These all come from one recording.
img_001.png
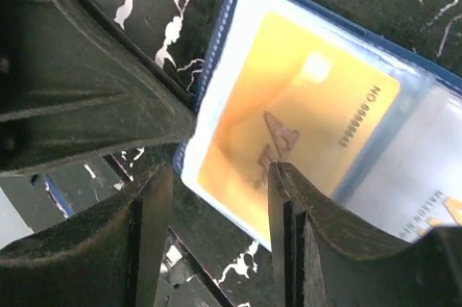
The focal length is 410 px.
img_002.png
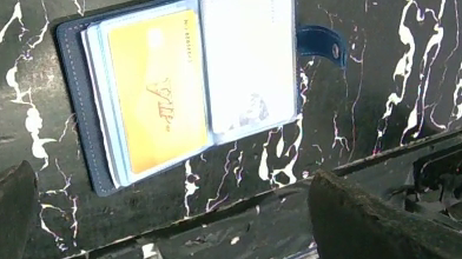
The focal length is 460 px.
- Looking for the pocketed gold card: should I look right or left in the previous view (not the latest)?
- right
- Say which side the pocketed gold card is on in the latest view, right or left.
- left
